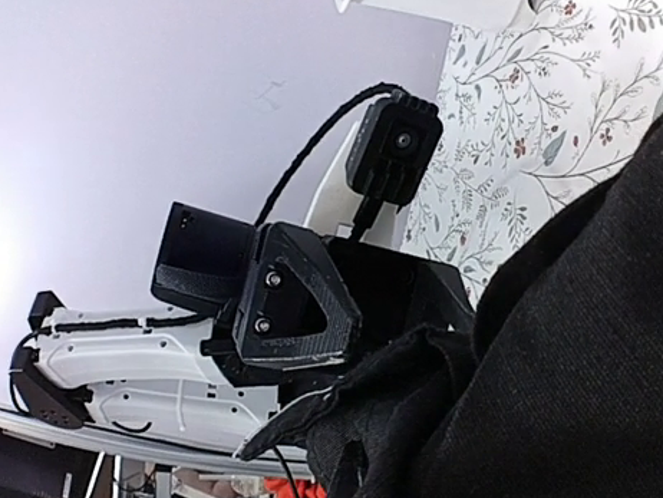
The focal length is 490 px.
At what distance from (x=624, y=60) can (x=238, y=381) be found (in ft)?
1.183

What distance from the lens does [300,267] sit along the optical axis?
19.8 cm

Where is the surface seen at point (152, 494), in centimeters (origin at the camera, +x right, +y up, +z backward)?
(-37.0, -50.4, -87.6)

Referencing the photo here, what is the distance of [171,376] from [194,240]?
15.1 cm

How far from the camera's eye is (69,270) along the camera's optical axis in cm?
64.4

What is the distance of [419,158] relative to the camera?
0.766 feet

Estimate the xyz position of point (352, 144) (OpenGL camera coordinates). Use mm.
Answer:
(10, 53, -244)

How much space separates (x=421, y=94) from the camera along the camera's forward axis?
63.6 cm

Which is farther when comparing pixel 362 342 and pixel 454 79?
pixel 454 79

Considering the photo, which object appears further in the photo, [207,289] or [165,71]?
[165,71]

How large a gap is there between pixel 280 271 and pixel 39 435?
2.501ft

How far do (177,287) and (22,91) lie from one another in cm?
48.6

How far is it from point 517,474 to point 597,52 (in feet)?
1.055

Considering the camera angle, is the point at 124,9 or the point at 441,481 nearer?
the point at 441,481

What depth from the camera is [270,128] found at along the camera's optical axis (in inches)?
24.69

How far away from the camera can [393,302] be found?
249 millimetres

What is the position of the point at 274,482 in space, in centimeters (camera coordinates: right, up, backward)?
(-10.6, -41.6, -80.3)

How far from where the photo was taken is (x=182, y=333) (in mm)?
365

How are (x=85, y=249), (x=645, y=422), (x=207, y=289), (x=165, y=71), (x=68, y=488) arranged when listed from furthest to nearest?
(x=68, y=488) > (x=85, y=249) > (x=165, y=71) > (x=207, y=289) > (x=645, y=422)

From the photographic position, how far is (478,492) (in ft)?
0.231

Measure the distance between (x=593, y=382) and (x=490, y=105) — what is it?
430 mm

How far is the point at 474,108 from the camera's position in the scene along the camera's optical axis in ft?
1.576

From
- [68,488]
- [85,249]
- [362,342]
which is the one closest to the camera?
[362,342]
